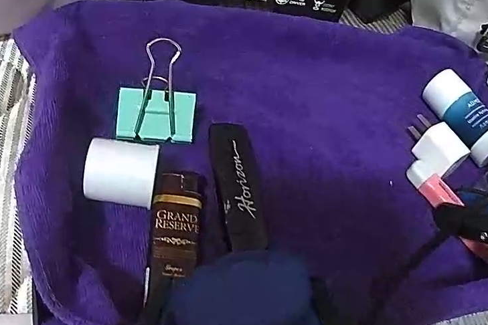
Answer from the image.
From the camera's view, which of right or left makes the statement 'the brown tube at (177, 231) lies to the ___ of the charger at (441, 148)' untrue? Right.
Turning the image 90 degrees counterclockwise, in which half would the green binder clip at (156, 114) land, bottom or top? Bottom.
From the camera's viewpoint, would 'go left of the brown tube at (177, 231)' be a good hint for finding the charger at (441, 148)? No.
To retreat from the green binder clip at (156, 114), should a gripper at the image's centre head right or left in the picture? Right.
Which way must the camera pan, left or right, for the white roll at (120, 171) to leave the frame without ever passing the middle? Right.
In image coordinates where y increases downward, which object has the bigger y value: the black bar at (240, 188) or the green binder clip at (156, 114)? The black bar.
